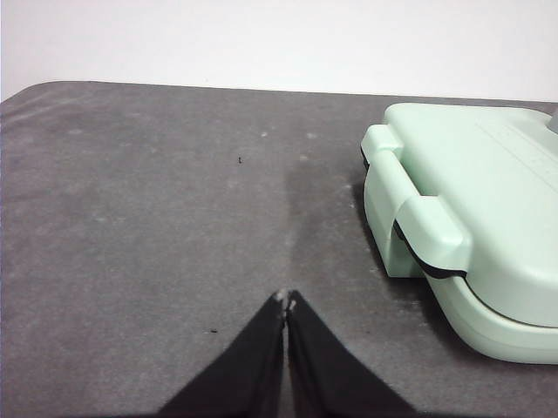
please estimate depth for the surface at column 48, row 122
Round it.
about 51 cm
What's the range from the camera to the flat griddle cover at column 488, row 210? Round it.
about 23 cm
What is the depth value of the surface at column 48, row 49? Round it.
about 63 cm
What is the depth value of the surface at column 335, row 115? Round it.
about 60 cm
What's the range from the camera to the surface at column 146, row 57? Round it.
about 65 cm
